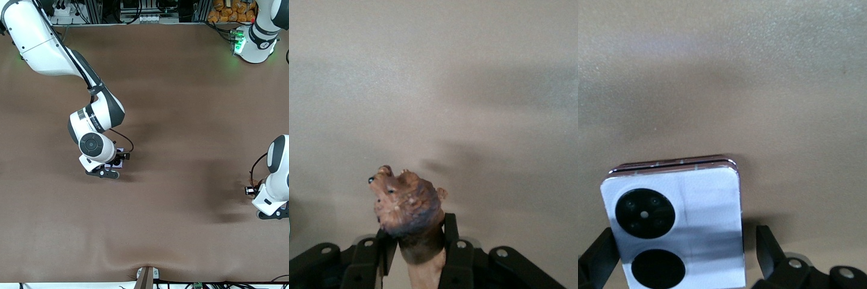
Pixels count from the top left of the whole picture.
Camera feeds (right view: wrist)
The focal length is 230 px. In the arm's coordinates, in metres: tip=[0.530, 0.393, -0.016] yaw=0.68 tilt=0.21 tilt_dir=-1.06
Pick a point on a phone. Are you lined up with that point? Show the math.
Phone: at (678, 231)
Spot straight below the gripper: (688, 230)
Gap right in the image ≈ -0.002 m
Gap up in the image ≈ 0.023 m
Image right, in the arm's axes = (cos(yaw), sin(yaw)) = (cos(0.68), sin(0.68)) = (0.778, 0.629)
Image up, in the arm's axes = (-sin(yaw), cos(yaw)) = (-0.629, 0.778)
Move = gap right × image right + gap up × image up = -0.002 × (0.778, 0.629) + 0.023 × (-0.629, 0.778) = (-0.016, 0.017) m
Goal = tip + move = (0.530, 0.393) + (-0.016, 0.017) = (0.514, 0.410) m
Length of the move = √((-0.016)² + 0.017²) = 0.023 m
Lined up (within 0.02 m)? 0.023 ≥ 0.02, so no
